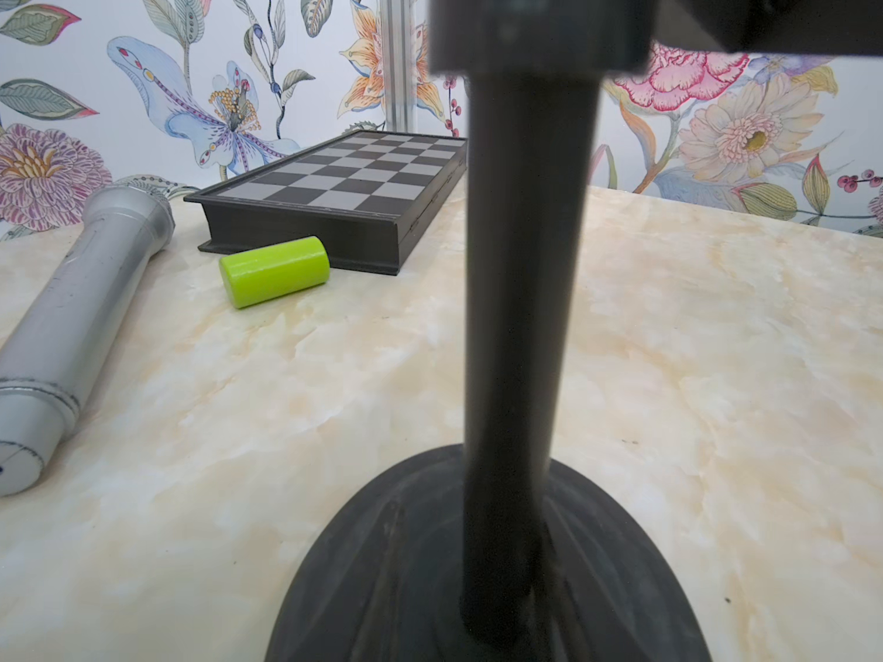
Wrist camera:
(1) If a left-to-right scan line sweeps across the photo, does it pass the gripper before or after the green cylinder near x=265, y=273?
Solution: After.
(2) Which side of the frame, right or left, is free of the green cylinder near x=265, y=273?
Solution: Right.
